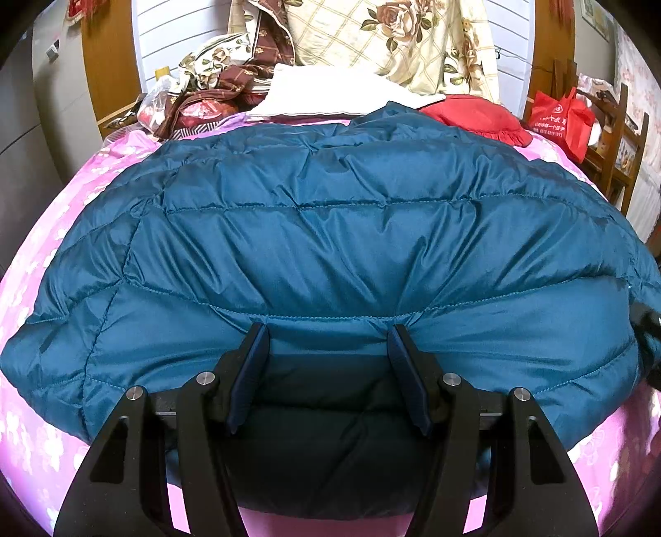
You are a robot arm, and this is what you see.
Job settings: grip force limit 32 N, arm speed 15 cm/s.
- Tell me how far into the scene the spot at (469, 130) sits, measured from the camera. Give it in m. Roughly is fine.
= 0.39
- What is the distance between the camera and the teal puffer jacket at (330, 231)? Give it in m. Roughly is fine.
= 0.12
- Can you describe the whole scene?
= A shiny, quilted teal item fills most of the view, resting on a pink patterned cover with black gripper fingers reaching in from the bottom. Behind it are a white folded cloth, a red cloth, and patterned fabrics in cream and brown. A red bag and a wooden chair are at the upper right.
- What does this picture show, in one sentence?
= A black two-jaw gripper is positioned at a puffy, quilted dark teal item lying on a pink patterned surface, with fabrics and a wooden chair behind it.
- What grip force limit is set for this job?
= The grip force limit is 32 N.
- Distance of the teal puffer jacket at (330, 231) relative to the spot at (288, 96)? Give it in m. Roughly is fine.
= 0.51
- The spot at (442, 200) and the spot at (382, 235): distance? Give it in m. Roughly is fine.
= 0.04
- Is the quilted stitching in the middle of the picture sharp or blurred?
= The stitching is sharp and easy to see.
